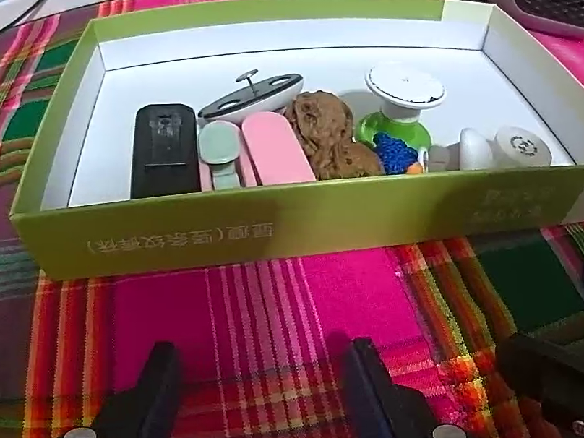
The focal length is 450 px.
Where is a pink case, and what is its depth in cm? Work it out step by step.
Pixel: (268, 137)
Edges: (251, 159), (298, 141)
Size in the image = sqrt((298 - 251)^2 + (159 - 141)^2) = 50 px
Physical size ≈ 1.8 cm
Distance = focal length * physical size / size in the image = 450 * 1.8 / 50 = 16.2 cm
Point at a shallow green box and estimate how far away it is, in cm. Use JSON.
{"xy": [204, 43], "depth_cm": 22.7}
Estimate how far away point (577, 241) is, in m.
0.151
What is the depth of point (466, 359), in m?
0.124
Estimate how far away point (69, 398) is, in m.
0.120
